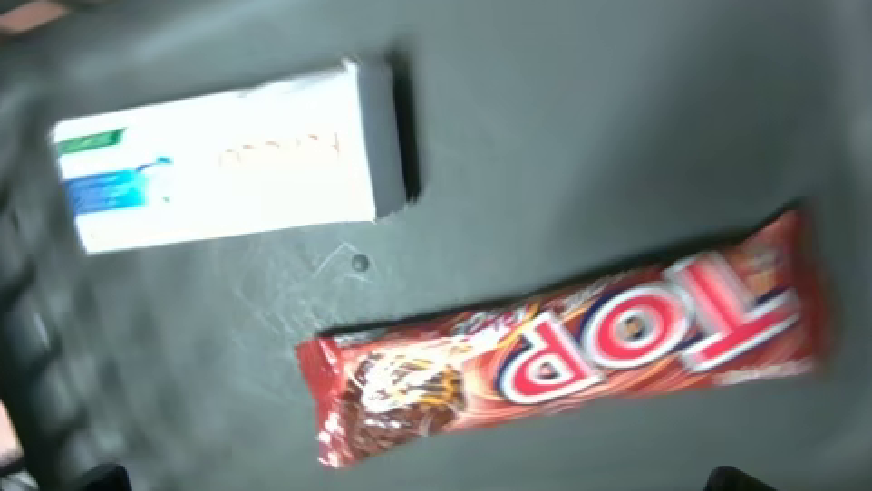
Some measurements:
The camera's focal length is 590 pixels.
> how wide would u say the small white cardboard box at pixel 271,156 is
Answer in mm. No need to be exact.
46
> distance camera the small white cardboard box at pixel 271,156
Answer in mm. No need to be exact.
191
